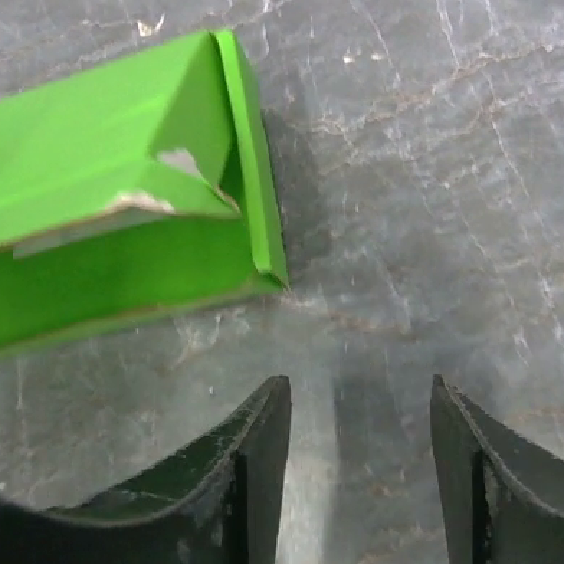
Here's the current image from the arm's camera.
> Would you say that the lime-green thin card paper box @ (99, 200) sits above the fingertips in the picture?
Yes.
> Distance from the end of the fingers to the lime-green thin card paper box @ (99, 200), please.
3.0 inches.
